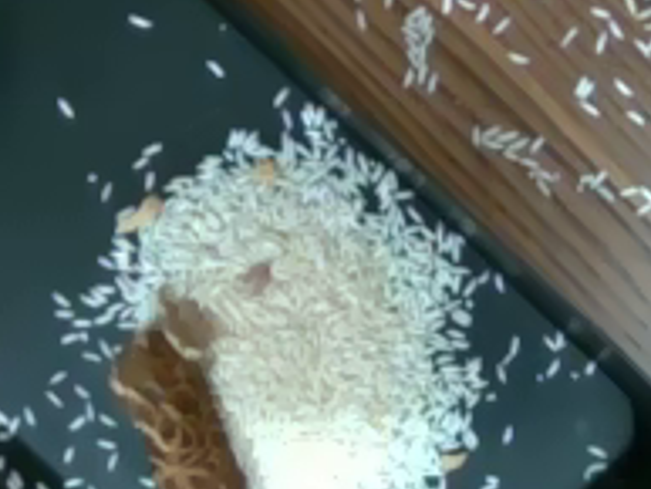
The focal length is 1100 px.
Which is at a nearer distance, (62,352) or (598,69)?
(598,69)

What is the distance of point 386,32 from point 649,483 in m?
0.156

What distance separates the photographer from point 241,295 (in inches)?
13.53

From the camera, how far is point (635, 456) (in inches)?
12.83

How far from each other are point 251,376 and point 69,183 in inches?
3.25

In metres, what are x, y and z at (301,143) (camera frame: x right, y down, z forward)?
(-0.007, -0.030, 0.339)

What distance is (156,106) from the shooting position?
1.136ft

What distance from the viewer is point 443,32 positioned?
334 mm

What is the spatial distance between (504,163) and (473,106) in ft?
0.063

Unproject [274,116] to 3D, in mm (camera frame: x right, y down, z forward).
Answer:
(-15, -38, 341)

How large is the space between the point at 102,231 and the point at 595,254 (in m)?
0.152

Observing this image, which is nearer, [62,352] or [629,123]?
[629,123]

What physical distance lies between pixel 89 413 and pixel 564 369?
0.153m

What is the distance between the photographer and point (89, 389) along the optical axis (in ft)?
1.165

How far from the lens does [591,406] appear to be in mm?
330

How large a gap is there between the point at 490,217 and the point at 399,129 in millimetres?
38

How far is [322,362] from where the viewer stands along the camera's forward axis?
1.119 ft

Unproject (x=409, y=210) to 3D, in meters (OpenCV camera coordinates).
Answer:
(0.026, -0.010, 0.336)

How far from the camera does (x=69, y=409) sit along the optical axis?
1.171 feet

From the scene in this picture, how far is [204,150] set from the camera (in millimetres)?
345
